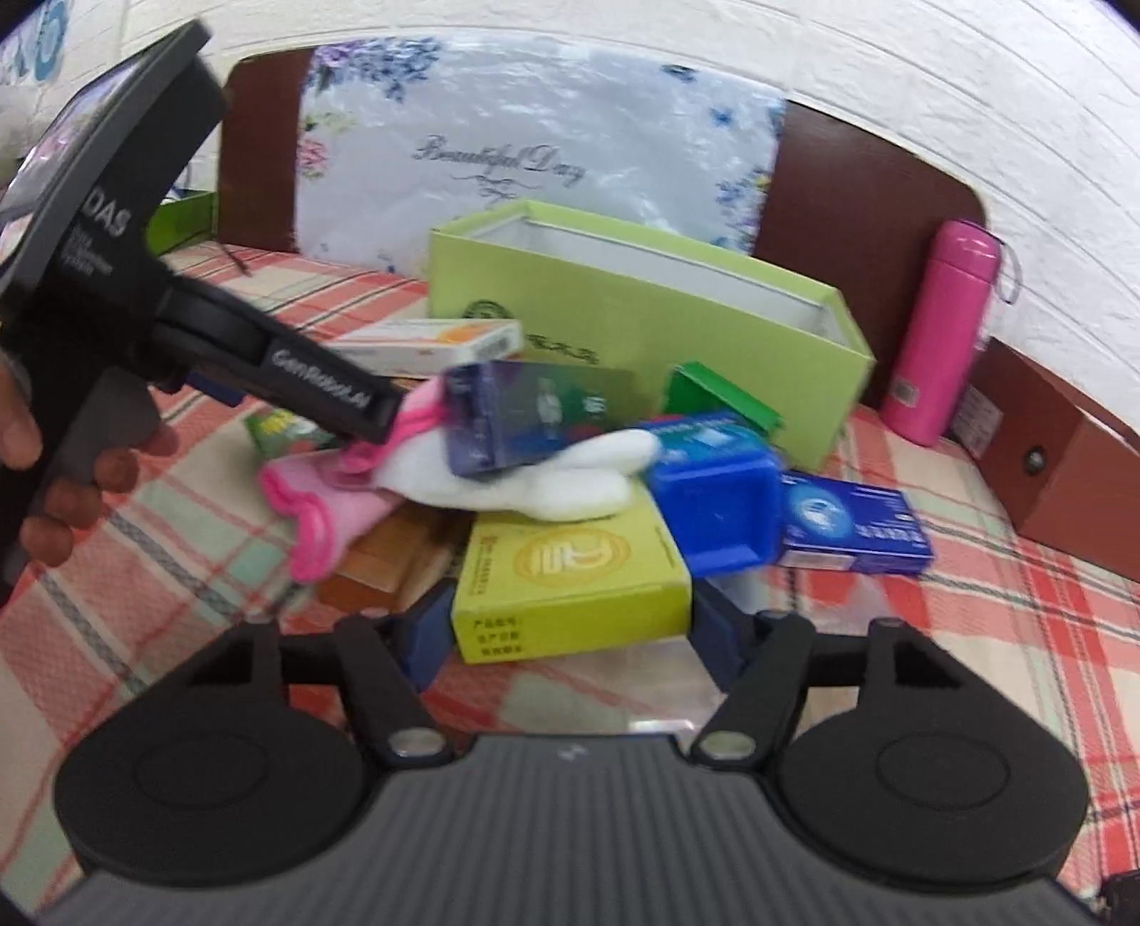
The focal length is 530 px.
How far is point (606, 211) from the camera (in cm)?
43.7
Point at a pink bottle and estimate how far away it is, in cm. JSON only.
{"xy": [932, 367], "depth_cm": 36.8}
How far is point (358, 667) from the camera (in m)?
0.074
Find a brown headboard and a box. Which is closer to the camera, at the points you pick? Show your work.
Brown headboard: pixel (853, 214), depth: about 37.8 cm
Box: pixel (540, 590), depth: about 12.5 cm
Compare the depths: 12.5 < 37.8
Closer to the camera: box
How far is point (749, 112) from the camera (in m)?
0.358
